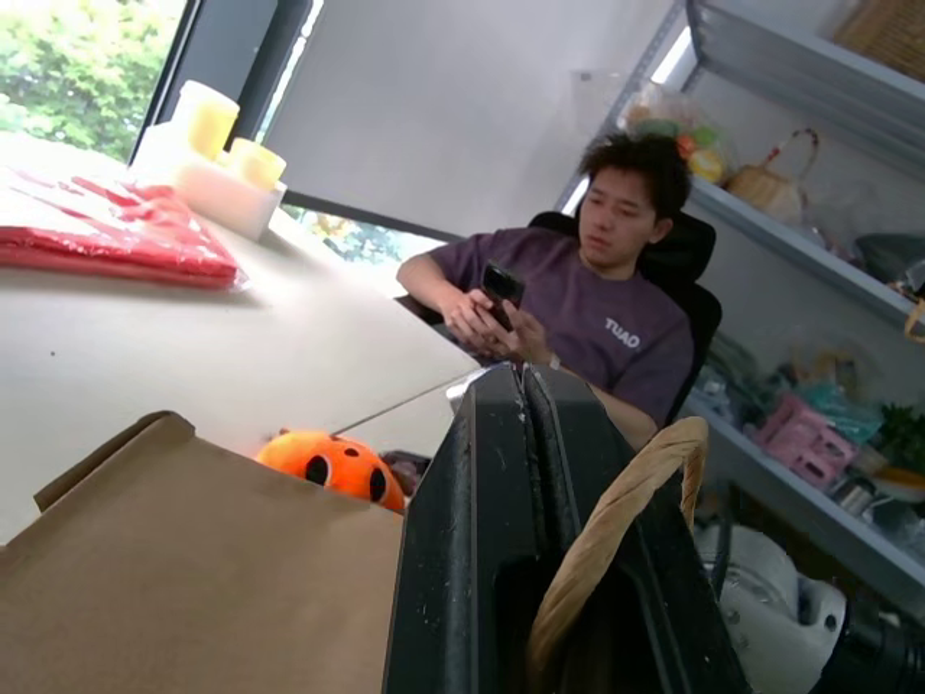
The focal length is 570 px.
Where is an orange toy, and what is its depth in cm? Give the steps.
Location: (338, 463)
Opposite edges: (272, 440), (397, 484)
Span in pixels = sqrt((397 - 272)^2 + (484 - 440)^2) = 133 px
Physical span: about 7.7 cm
Depth = focal length * physical span / span in pixels = 570 * 7.7 / 133 = 33.0 cm
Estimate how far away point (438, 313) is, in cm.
111.1
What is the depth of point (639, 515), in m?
0.06
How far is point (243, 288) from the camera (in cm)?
53.9
